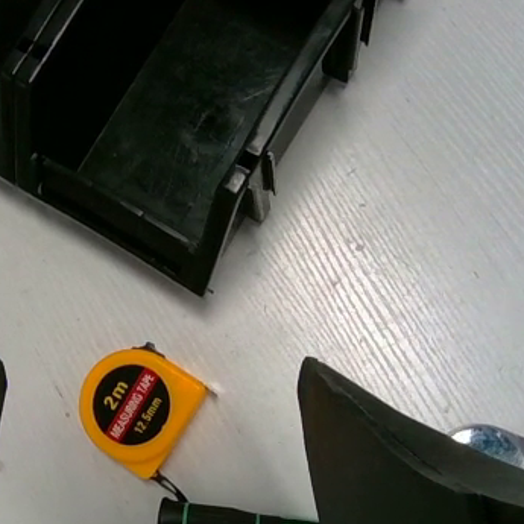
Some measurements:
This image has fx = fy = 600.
1. Distance of the round yellow tape measure at column 138, row 400 from the lens?
roughly 0.296 meters
2. Not the length, the width: how wide is the round yellow tape measure at column 138, row 400?
roughly 0.056 meters
3. What's the range from the camera to the black tray at column 135, row 76?
roughly 0.345 meters
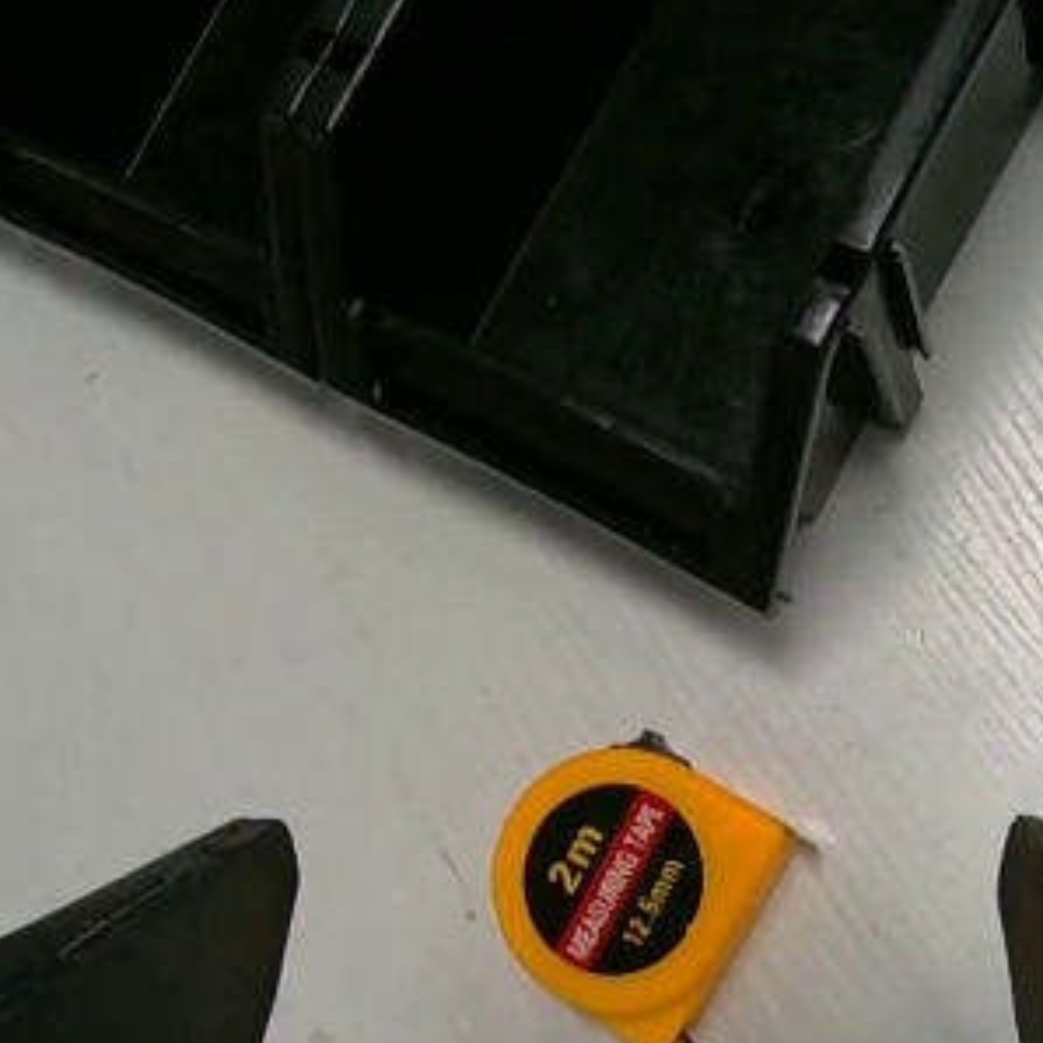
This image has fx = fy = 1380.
4. Distance of the round yellow tape measure at column 635, row 876 from the lens?
roughly 0.287 meters
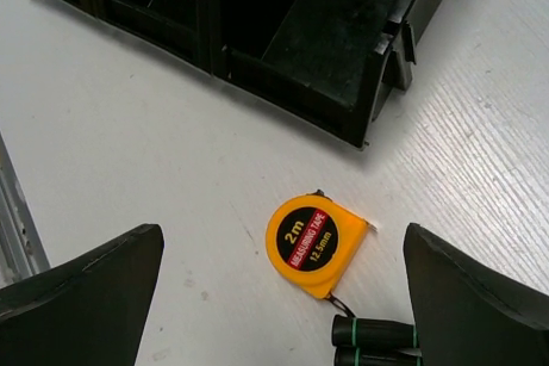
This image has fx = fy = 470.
5. Distance of the round yellow tape measure at column 316, row 237 from the lens?
roughly 0.287 meters
